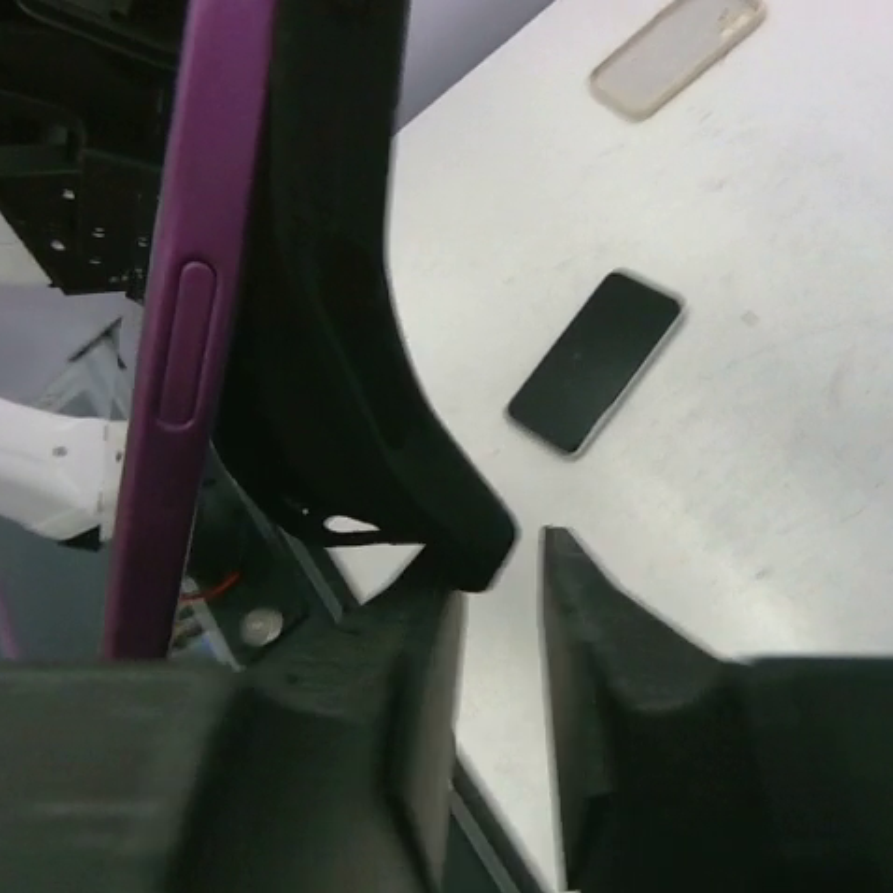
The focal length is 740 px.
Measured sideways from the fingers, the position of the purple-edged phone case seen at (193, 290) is 0.025 m to the left.
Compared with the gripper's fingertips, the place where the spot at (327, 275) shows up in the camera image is higher.
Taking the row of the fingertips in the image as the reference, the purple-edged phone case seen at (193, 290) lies above it.
